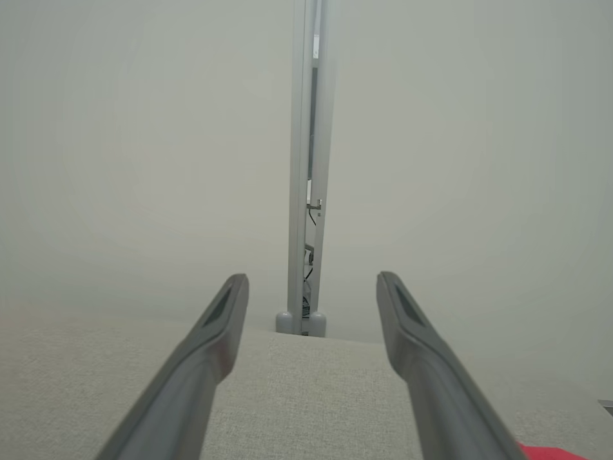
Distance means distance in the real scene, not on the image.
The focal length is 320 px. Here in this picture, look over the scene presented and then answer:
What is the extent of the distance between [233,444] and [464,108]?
609 mm

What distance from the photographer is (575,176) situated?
579mm

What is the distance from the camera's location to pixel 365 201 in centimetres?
63.7

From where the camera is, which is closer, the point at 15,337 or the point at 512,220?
the point at 15,337

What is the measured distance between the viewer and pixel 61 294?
0.741 meters

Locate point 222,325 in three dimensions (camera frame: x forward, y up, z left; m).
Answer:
(0.080, -0.025, 0.022)

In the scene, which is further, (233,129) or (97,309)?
(97,309)

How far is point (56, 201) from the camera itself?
0.680 m

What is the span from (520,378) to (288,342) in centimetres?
28.5

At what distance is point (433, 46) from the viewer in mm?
554

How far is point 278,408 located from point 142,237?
1.772 feet

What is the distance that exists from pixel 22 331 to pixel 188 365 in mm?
473

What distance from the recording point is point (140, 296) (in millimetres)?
727

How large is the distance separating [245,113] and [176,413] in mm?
612

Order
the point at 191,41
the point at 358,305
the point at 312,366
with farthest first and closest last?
the point at 358,305 > the point at 191,41 > the point at 312,366

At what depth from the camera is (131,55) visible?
23.40 inches

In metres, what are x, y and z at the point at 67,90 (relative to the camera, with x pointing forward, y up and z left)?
(0.617, 0.267, 0.456)

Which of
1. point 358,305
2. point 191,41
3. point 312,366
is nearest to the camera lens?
point 312,366

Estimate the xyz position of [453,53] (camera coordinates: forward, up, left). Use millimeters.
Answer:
(553, 298, -247)

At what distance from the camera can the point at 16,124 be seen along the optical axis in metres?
0.640

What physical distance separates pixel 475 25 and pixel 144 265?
780mm

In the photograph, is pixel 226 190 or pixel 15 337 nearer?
pixel 15 337

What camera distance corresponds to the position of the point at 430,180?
612 mm
